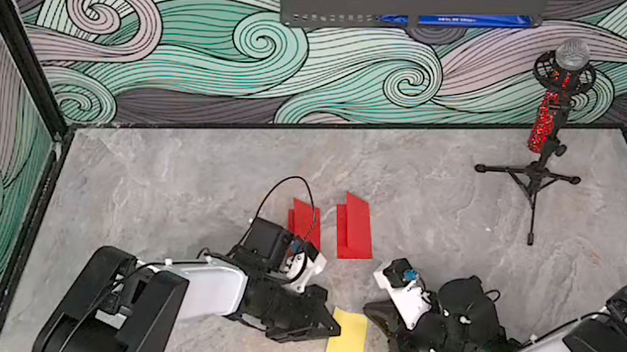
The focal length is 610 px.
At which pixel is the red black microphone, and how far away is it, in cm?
(566, 70), 97.5 cm
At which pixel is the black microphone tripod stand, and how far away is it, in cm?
(533, 177), 107.7 cm
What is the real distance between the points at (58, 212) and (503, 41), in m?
0.873
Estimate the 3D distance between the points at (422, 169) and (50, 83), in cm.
74.5
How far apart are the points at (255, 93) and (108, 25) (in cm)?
29.4
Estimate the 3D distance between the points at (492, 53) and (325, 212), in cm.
43.8
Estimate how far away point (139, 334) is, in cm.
51.9
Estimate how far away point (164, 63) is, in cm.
117.2
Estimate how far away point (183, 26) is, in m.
1.106
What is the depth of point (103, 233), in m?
1.073
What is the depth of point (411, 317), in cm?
84.1
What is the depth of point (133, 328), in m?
0.522
